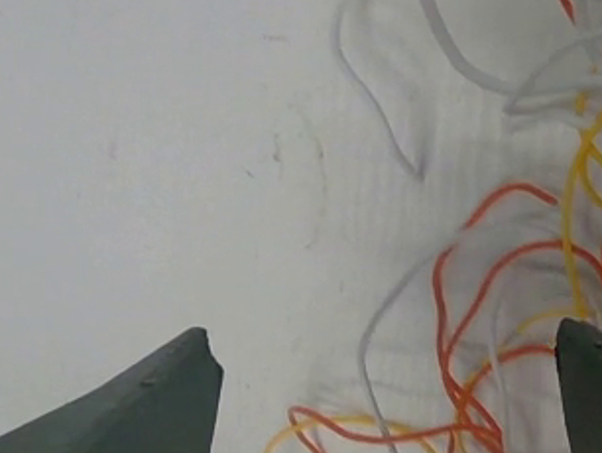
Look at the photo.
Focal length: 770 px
Question: The spot at (237, 436) is it farther from camera than the spot at (374, 152)? Write 1 for yes and 0 for no.
Answer: 1

Question: Which of these is closer to the viewer: the spot at (58, 30) or the spot at (270, 365)? Tell me briefly.
Answer: The nearer one is the spot at (270, 365).

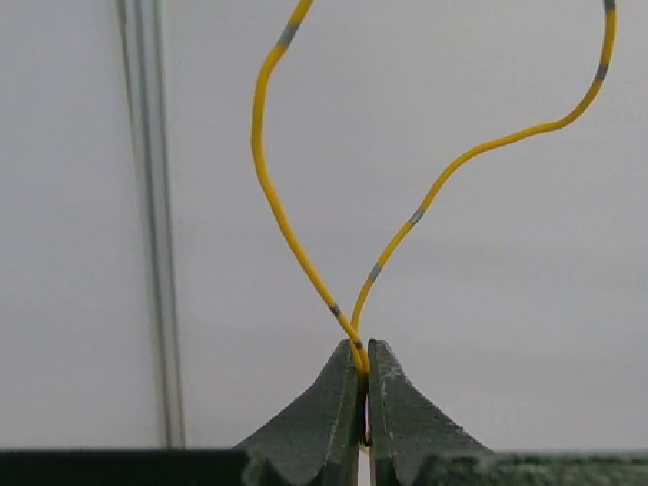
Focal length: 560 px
Question: The spot at (252, 312) is it farther from camera than the spot at (645, 206)? Write 1 for yes and 0 for no.
Answer: 1

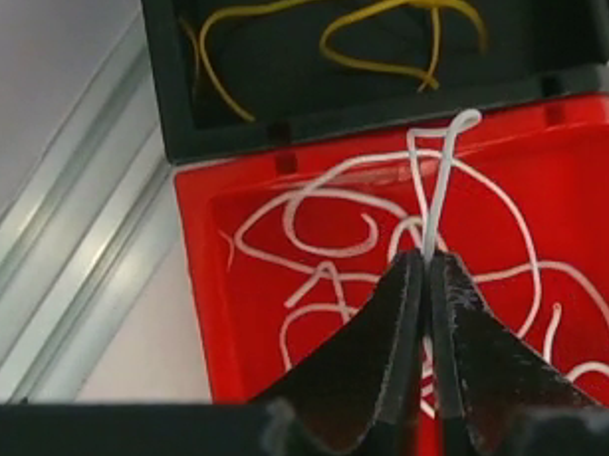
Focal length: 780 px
Question: The spot at (475, 189) is it farther from camera than the spot at (481, 308)? Write 1 for yes and 0 for no.
Answer: 1

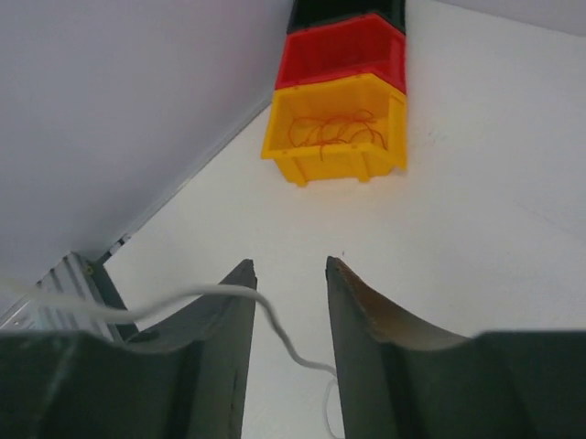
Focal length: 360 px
Question: The spot at (234, 32) is it farther from camera than the spot at (335, 233)? Write 1 for yes and 0 for no.
Answer: 1

